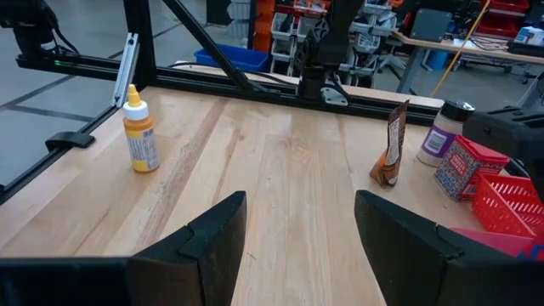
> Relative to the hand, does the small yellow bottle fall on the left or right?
left
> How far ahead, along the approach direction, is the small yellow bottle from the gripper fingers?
23.1 centimeters
